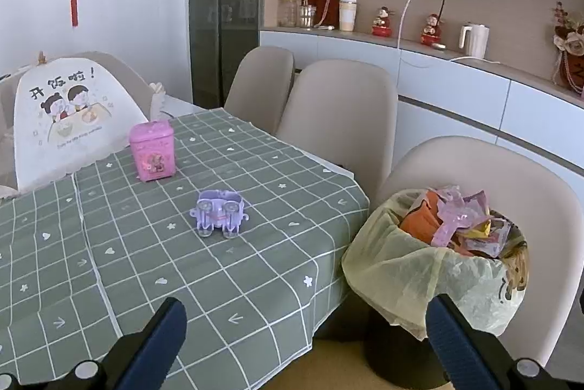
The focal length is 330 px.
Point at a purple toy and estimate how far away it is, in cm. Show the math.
Location: (219, 209)
Edge pixels: (189, 212), (247, 215)
Size in the image = sqrt((247 - 189)^2 + (215 - 212)^2) = 58 px
Actual size ≈ 7.8 cm
Depth = focal length * actual size / size in the image = 330 * 7.8 / 58 = 44.4 cm
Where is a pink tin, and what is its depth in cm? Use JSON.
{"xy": [152, 143], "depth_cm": 51.4}
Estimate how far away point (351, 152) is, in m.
1.179
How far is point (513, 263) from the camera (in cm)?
34.5
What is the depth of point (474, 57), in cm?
101.6
